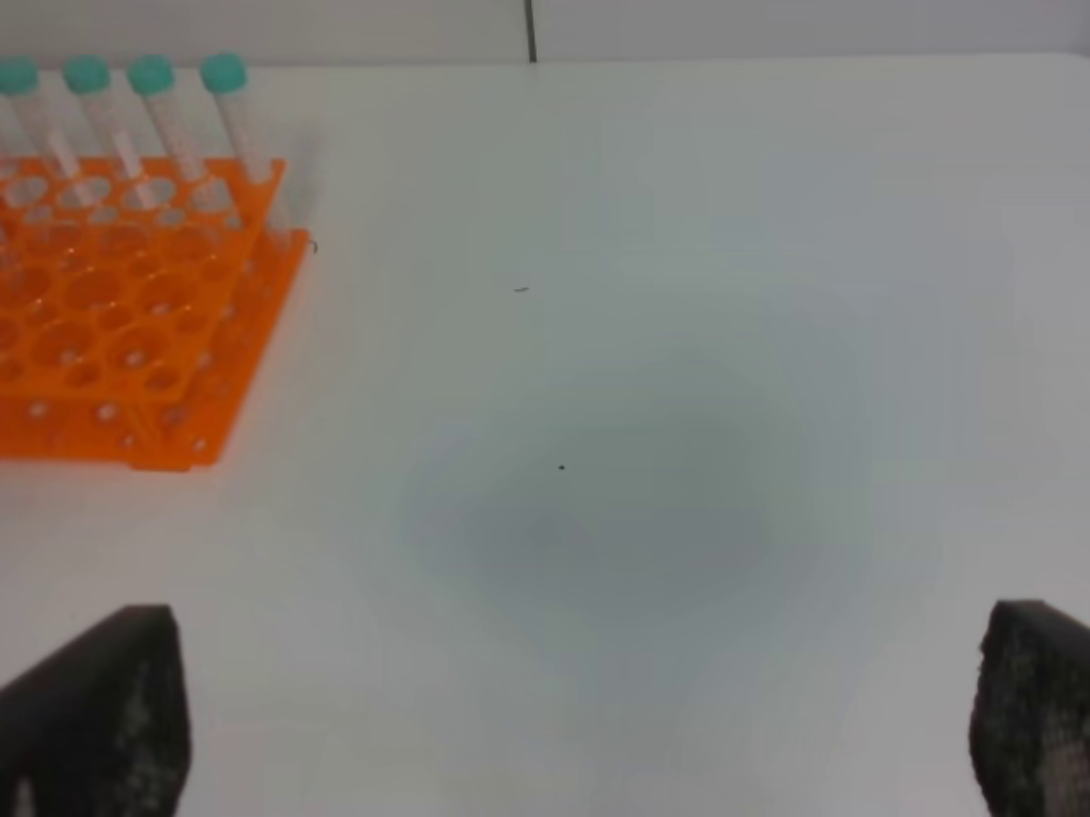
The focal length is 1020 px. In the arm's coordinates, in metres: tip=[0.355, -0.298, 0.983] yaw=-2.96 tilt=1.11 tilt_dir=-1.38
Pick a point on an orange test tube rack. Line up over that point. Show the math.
Orange test tube rack: at (138, 314)
Spot straight below the gripper: below the picture
Error right in the picture ≈ -0.199 m
Error up in the picture ≈ 0.301 m
Picture right, in the arm's axes = (cos(yaw), sin(yaw)) = (cos(-2.96), sin(-2.96)) = (-0.984, -0.181)
Picture up, in the arm's axes = (-sin(yaw), cos(yaw)) = (0.181, -0.984)
Move = error right × picture right + error up × picture up = -0.199 × (-0.984, -0.181) + 0.301 × (0.181, -0.984) = (0.250, -0.260) m
Target = tip + move = (0.355, -0.298) + (0.250, -0.260) = (0.605, -0.558) m
Distance to move = √(0.250² + (-0.260)²) = 0.361 m
Already lined up (within 0.02 m)? 0.361 ≥ 0.02, so no
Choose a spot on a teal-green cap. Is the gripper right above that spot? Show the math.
Teal-green cap: at (225, 68)
Spot straight below the gripper: below the picture
Error right in the picture ≈ -0.150 m
Error up in the picture ≈ 0.374 m
Picture right, in the arm's axes = (cos(yaw), sin(yaw)) = (cos(-2.96), sin(-2.96)) = (-0.984, -0.181)
Picture up, in the arm's axes = (-sin(yaw), cos(yaw)) = (0.181, -0.984)
Move = error right × picture right + error up × picture up = -0.150 × (-0.984, -0.181) + 0.374 × (0.181, -0.984) = (0.215, -0.341) m
Target = tip + move = (0.355, -0.298) + (0.215, -0.341) = (0.570, -0.639) m
Distance to move = √(0.215² + (-0.341)²) = 0.403 m
Lined up (within 0.02 m)? 0.403 ≥ 0.02, so no
